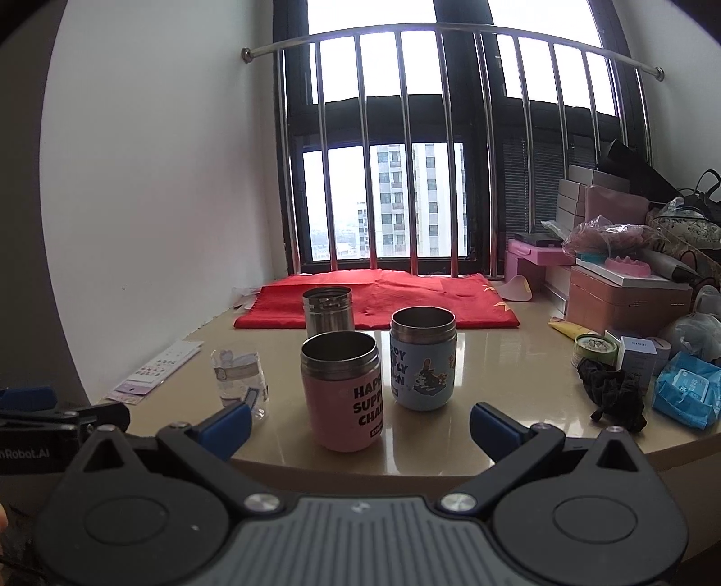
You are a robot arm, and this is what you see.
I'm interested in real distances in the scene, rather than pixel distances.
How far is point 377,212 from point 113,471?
Looks like 109.4 centimeters.
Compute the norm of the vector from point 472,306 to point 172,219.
74.2 centimeters or so.
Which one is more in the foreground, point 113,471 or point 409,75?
Point 113,471.
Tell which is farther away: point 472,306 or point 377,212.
Point 377,212 is further.
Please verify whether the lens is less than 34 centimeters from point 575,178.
No.
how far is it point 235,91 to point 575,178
Best guess: 111.6 centimeters.
